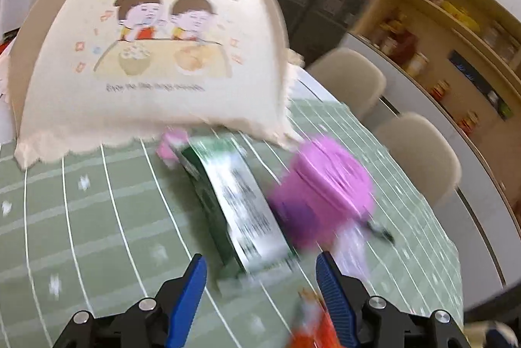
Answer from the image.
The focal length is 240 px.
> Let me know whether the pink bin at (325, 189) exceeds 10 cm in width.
no
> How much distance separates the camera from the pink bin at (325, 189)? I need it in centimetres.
Close to 18.8 cm.
